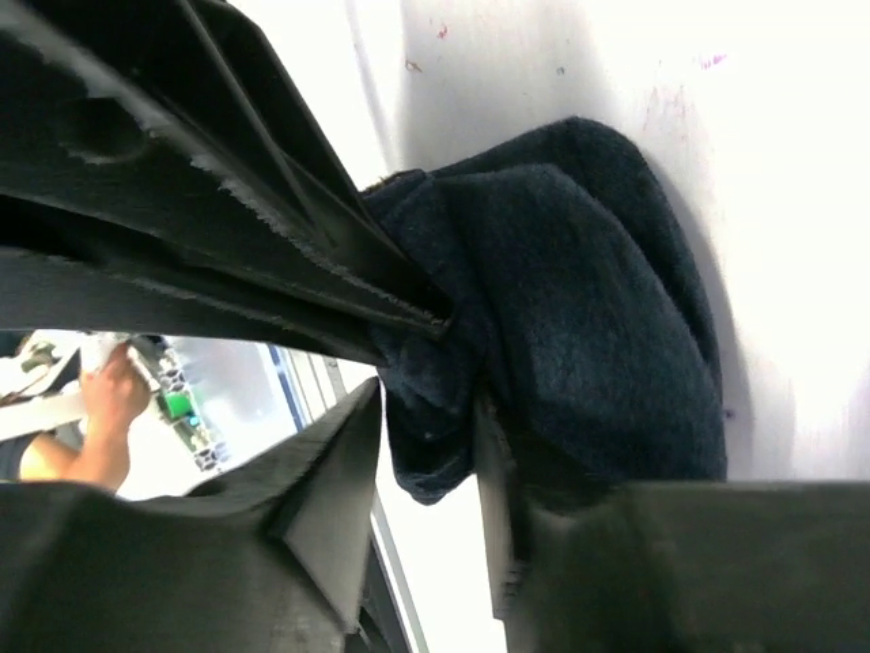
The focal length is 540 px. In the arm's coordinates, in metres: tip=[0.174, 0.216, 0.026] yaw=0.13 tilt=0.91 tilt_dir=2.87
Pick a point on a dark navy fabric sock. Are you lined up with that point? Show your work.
Dark navy fabric sock: pixel (551, 238)
Spot straight below the gripper: (478, 363)
Error right in the image: about 0.032 m
Error up in the image: about 0.054 m
Image right, in the arm's axes = (cos(yaw), sin(yaw)) = (cos(0.13), sin(0.13)) = (0.992, 0.130)
Image up, in the arm's axes = (-sin(yaw), cos(yaw)) = (-0.130, 0.992)
Move = error right * image right + error up * image up = 0.032 * (0.992, 0.130) + 0.054 * (-0.130, 0.992) = (0.025, 0.058) m
New position = tip + move = (0.174, 0.216) + (0.025, 0.058) = (0.199, 0.274) m
Length of the move = sqrt(0.025^2 + 0.058^2) = 0.063 m
Lined up (within 0.02 m)? 0.063 >= 0.02, so no
